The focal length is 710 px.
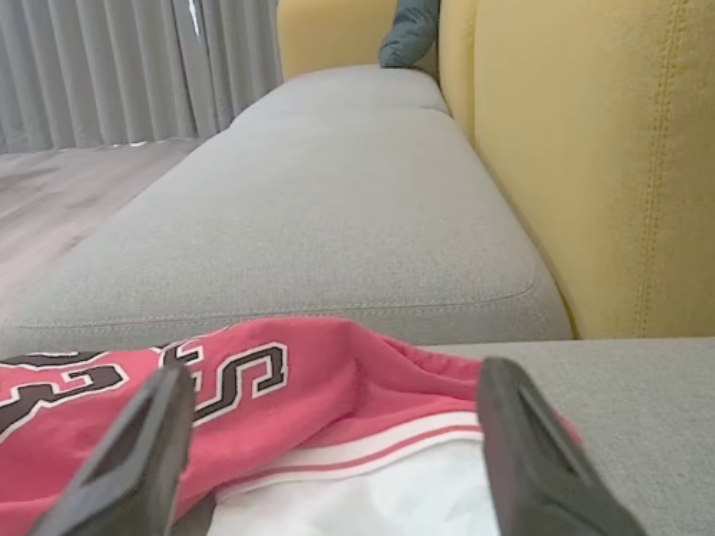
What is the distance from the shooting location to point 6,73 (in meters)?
3.751

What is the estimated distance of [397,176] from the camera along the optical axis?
3.110ft

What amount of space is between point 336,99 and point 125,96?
2.347 metres

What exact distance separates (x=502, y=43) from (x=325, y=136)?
1.051 ft

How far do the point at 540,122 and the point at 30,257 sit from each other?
1.652 m

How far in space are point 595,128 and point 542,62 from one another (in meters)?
0.255

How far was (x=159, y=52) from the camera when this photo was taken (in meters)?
3.701

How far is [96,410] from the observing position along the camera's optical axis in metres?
0.282

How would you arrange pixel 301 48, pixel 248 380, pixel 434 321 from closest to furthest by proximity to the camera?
pixel 248 380 → pixel 434 321 → pixel 301 48

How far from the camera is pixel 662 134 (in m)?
0.526

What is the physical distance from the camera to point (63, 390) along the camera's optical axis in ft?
0.973

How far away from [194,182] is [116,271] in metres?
0.338

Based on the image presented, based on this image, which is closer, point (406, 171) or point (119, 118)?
point (406, 171)

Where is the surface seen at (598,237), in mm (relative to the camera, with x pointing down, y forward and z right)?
(-25, 612, 203)

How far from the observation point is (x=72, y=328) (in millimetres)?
643

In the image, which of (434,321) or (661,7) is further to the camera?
(434,321)

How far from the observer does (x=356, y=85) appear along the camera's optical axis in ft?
6.955

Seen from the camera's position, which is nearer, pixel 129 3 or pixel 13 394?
pixel 13 394

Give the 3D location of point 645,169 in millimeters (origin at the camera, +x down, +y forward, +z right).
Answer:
(-72, 543, 214)

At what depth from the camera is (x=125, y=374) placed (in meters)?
0.310

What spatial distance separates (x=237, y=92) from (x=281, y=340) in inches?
142.28

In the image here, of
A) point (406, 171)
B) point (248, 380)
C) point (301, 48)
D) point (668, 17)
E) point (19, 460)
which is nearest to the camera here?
point (19, 460)

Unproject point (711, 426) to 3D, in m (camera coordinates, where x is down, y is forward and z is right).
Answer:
(0.075, 0.335, 0.167)
